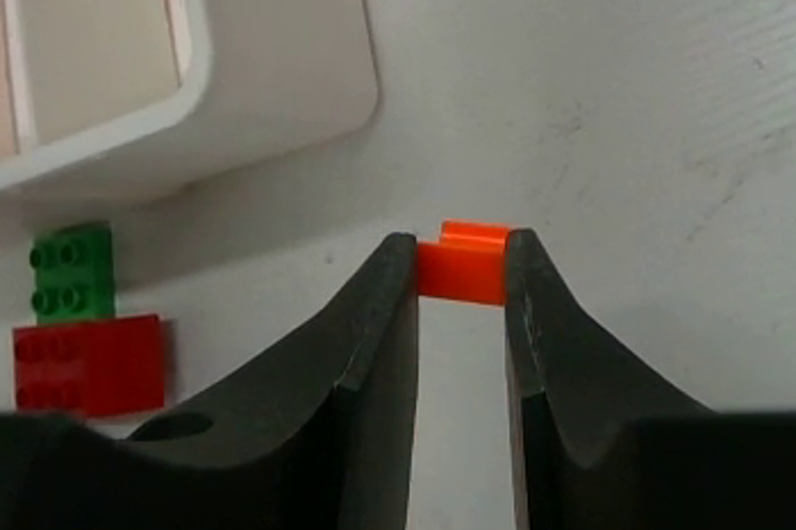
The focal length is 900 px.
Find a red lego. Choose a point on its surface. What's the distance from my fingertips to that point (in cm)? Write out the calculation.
Where the fingertips would meet: at (464, 250), depth ≈ 14.9 cm
Red lego: at (94, 367), depth ≈ 29.5 cm
Forward = object depth − fingertip depth = 29.5 − 14.9 = 14.6 cm
Right of the fingertips ≈ -12.7 cm
Down from the fingertips ≈ 5.8 cm
Total distance = √(forward² + right² + down²) = √(14.6² + (-12.7)² + 5.8²) = 20.2 cm
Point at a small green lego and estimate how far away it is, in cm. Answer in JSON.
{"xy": [73, 280], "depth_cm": 32.6}
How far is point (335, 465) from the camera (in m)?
0.07
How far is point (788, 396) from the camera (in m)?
0.23
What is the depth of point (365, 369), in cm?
8.8
